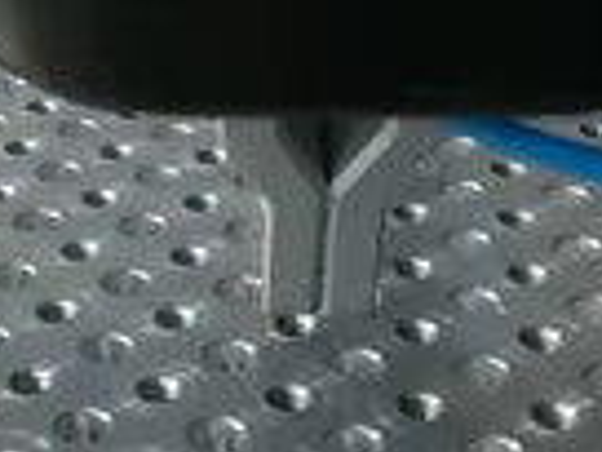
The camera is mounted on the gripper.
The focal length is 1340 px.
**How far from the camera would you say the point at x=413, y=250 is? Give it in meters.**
It's 0.245m away.

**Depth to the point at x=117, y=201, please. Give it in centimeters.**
Estimated at 25.7cm.

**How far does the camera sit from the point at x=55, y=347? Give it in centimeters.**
Its depth is about 21.5cm.

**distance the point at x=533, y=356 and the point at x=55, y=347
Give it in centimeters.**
Roughly 7.7cm in a straight line.

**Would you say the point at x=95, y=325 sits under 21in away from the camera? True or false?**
true

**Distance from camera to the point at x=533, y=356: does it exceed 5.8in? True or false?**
true

